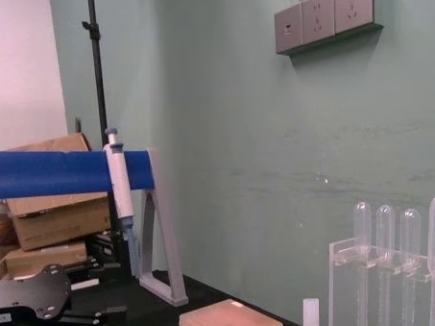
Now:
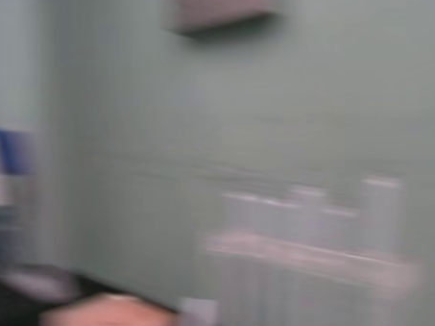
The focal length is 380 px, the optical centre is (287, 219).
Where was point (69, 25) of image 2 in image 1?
[186, 56]
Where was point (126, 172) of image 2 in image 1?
[232, 187]
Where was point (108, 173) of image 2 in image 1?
[216, 188]
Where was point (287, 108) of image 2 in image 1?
[393, 118]
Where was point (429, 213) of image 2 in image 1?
out of view
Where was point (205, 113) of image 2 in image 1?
[308, 128]
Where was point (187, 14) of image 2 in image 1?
[293, 35]
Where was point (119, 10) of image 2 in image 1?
[230, 38]
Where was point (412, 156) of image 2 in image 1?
out of view
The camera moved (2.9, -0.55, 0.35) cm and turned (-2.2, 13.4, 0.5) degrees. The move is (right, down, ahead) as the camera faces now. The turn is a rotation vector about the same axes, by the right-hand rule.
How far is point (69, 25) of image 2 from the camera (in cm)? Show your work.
In image 1: (186, 56)
Lens distortion: small
With the camera's turn undone = (186, 56) rotated by (2.2, -13.4, -0.5) degrees = (78, 23)
Parallax in x = 78 - 69 = 9 px, too small to triangulate
Estimated depth ~ 109.3 cm
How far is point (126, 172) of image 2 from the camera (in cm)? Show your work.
In image 1: (232, 187)
Lens distortion: small
With the camera's turn undone = (232, 187) rotated by (2.2, -13.4, -0.5) degrees = (135, 171)
Parallax in x = 135 - 126 = 9 px, too small to triangulate
Estimated depth ~ 106.1 cm
